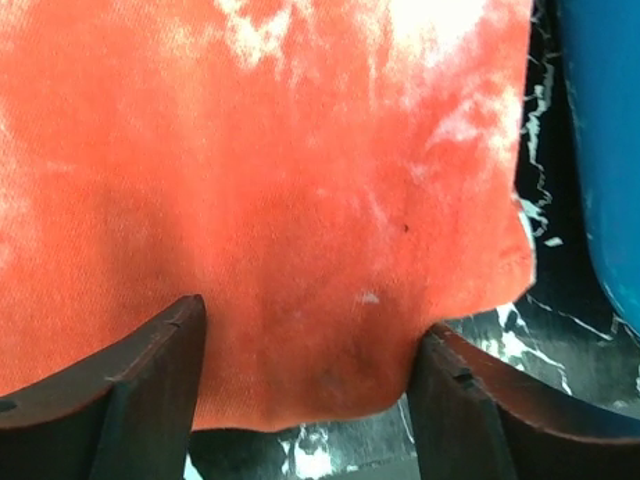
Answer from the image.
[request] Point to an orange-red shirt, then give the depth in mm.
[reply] 211,120, 143 millimeters
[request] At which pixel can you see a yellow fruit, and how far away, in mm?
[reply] The camera can't see the yellow fruit from here.
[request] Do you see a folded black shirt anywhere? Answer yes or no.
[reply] No
